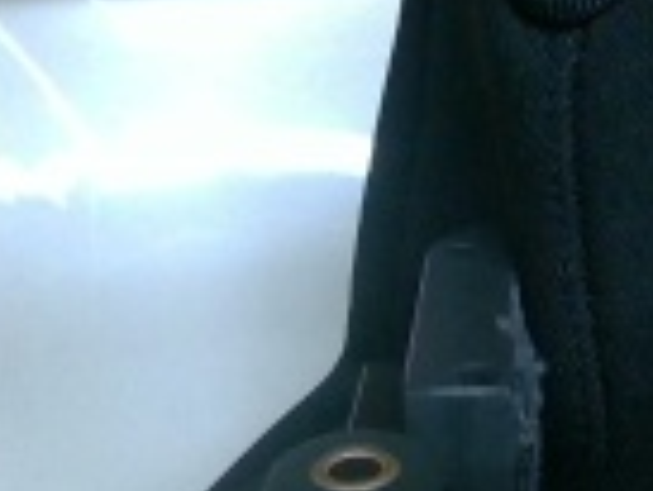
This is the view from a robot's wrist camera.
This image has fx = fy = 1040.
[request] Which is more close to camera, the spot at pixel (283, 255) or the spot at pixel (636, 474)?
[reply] The nearer one is the spot at pixel (636, 474).
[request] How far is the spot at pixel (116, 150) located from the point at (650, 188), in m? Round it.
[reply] About 0.14 m apart.
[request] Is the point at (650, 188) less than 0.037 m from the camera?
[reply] no
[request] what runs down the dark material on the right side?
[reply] a seam-like line
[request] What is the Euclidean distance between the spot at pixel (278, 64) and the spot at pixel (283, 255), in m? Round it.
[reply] They're about 0.04 m apart.
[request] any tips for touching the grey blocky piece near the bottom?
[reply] go gently, its right edge looks rough
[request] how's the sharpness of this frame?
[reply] soft and blurry
